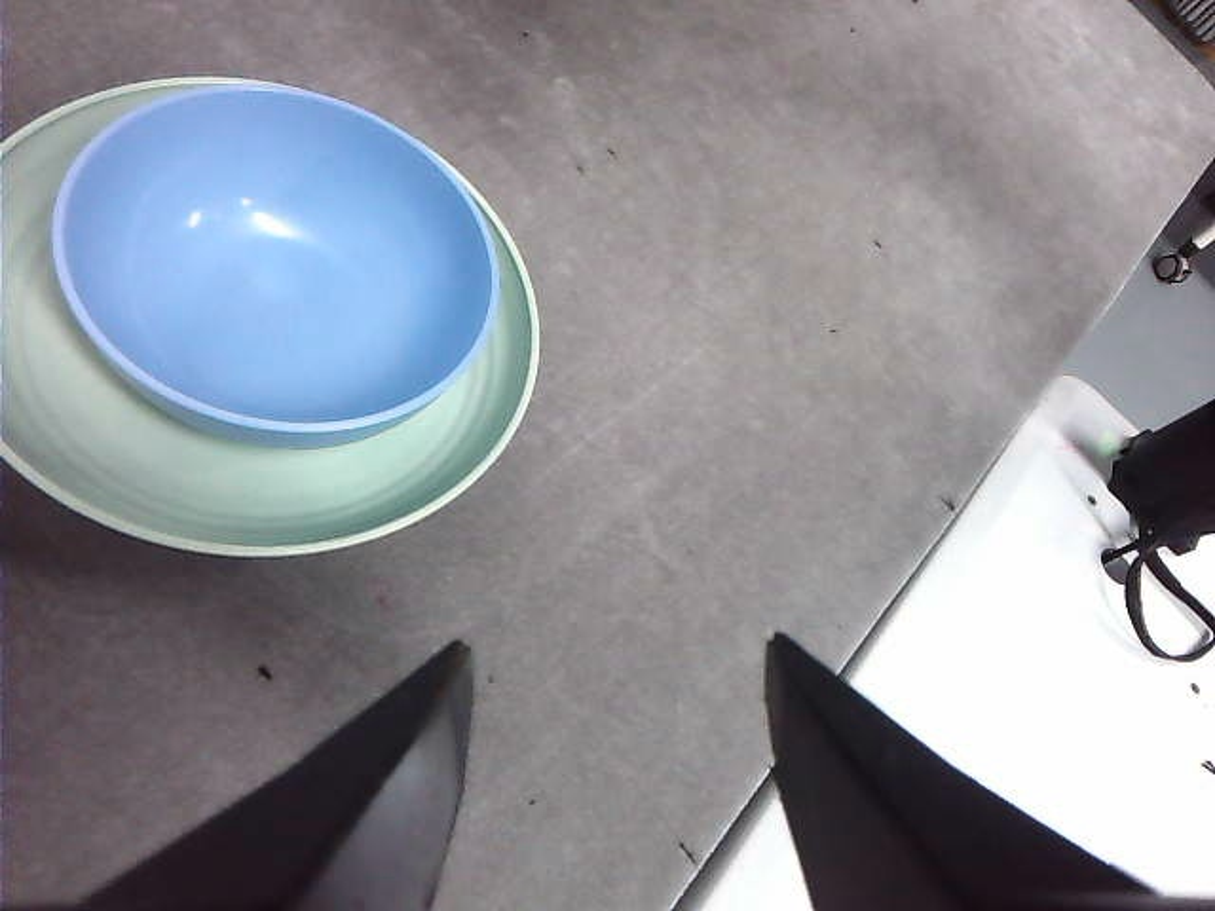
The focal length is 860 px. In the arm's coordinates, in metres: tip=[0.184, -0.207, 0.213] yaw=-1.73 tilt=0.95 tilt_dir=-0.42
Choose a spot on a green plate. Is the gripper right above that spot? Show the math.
Green plate: pixel (154, 479)
Spot straight below the gripper: (428, 842)
Offset right in the image ≈ -0.104 m
Offset up in the image ≈ 0.105 m
Image right, in the arm's axes = (cos(yaw), sin(yaw)) = (cos(-1.73), sin(-1.73)) = (-0.159, -0.987)
Image up, in the arm's axes = (-sin(yaw), cos(yaw)) = (0.987, -0.159)
Move = offset right × image right + offset up × image up = -0.104 × (-0.159, -0.987) + 0.105 × (0.987, -0.159) = (0.120, 0.086) m
Goal = tip + move = (0.184, -0.207) + (0.120, 0.086) = (0.304, -0.121) m
Distance to move = √(0.120² + 0.086²) = 0.148 m
Lined up (within 0.02 m)? 0.148 ≥ 0.02, so no
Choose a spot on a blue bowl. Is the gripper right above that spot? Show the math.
Blue bowl: pixel (272, 257)
Spot straight below the gripper: (428, 842)
Offset right in the image ≈ -0.086 m
Offset up in the image ≈ 0.206 m
Image right, in the arm's axes = (cos(yaw), sin(yaw)) = (cos(-1.73), sin(-1.73)) = (-0.159, -0.987)
Image up, in the arm's axes = (-sin(yaw), cos(yaw)) = (0.987, -0.159)
Move = offset right × image right + offset up × image up = -0.086 × (-0.159, -0.987) + 0.206 × (0.987, -0.159) = (0.217, 0.052) m
Goal = tip + move = (0.184, -0.207) + (0.217, 0.052) = (0.401, -0.155) m
Distance to move = √(0.217² + 0.052²) = 0.223 m
Lined up (within 0.02 m)? 0.223 ≥ 0.02, so no
